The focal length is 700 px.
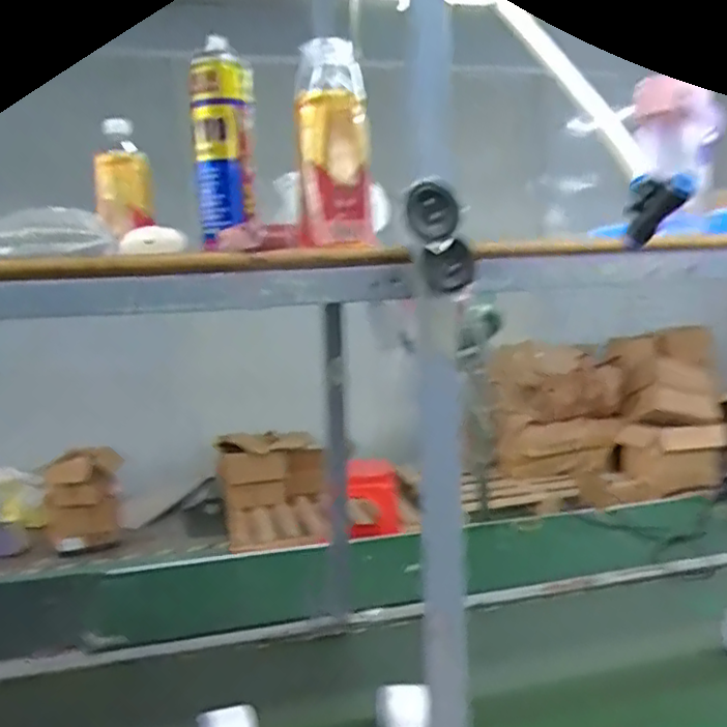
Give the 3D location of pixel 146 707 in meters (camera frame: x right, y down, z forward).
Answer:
(-0.336, 0.533, 1.079)

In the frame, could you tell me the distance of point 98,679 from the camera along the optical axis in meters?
1.070

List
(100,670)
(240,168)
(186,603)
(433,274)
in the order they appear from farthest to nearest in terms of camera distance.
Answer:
(186,603), (100,670), (240,168), (433,274)

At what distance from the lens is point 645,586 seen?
49.69 inches

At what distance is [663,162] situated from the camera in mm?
859

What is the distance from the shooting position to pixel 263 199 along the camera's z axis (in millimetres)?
793

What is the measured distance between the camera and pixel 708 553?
138.9 centimetres

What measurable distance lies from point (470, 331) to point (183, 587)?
1025 mm

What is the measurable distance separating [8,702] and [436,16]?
42.21 inches

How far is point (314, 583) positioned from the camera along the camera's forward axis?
4.913 feet

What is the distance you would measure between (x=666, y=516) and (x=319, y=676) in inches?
37.50

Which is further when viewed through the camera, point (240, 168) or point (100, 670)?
point (100, 670)

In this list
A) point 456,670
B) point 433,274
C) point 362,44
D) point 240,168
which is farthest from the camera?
point 362,44

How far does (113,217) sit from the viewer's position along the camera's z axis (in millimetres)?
897

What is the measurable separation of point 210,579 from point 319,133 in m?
1.078

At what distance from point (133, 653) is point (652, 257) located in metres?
0.947

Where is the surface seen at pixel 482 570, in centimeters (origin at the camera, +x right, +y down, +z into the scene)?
(31.4, 54.7, 184.7)

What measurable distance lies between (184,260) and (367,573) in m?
1.029

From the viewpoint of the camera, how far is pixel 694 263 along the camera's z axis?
0.756 metres

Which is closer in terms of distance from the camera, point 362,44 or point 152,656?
point 152,656

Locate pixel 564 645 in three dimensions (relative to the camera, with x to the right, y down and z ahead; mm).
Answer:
(342, 480, 1186)

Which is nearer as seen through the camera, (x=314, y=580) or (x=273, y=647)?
(x=273, y=647)

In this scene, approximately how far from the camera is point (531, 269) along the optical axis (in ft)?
2.242
